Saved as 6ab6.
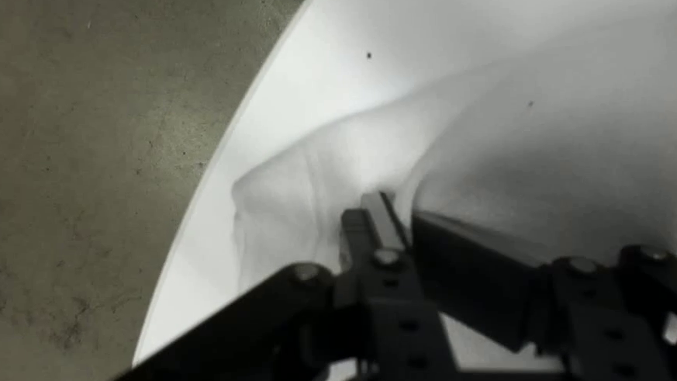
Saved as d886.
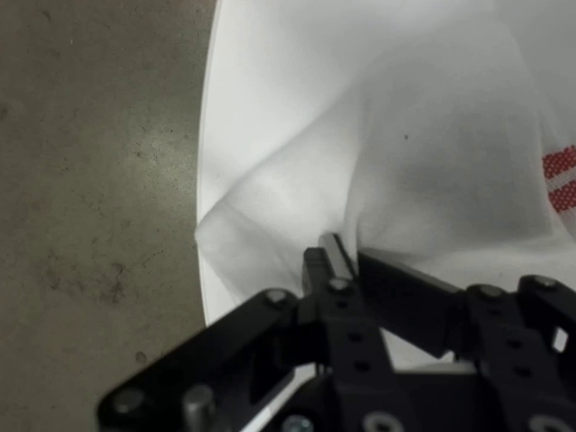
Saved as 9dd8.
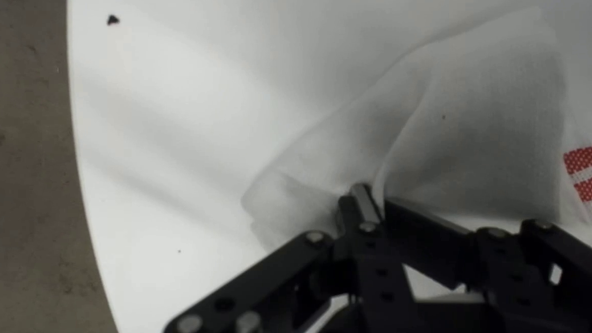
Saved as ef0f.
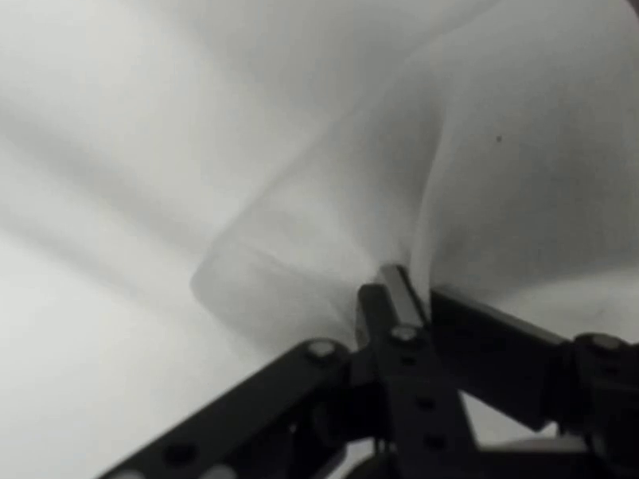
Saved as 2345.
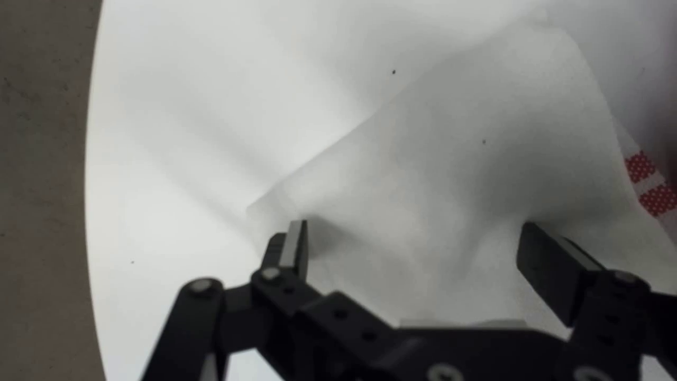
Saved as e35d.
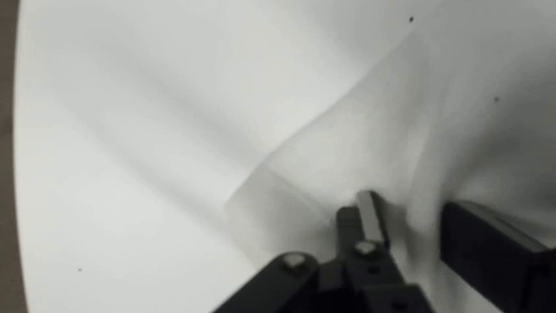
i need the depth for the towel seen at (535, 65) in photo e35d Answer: About 142 millimeters
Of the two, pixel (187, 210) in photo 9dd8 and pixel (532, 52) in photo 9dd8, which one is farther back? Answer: Pixel (187, 210) in photo 9dd8
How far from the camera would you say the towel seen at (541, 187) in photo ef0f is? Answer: About 168 millimeters
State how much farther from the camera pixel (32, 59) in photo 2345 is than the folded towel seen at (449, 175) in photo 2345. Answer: About 904 millimeters
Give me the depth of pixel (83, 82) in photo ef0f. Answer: About 170 millimeters
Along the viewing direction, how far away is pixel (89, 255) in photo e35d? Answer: About 208 millimeters
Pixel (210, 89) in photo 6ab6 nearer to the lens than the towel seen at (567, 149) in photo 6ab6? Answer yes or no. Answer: No
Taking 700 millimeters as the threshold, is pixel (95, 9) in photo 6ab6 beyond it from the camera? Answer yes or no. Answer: Yes
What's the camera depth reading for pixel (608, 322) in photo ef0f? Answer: About 176 millimeters
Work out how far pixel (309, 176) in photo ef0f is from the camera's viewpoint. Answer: About 174 millimeters
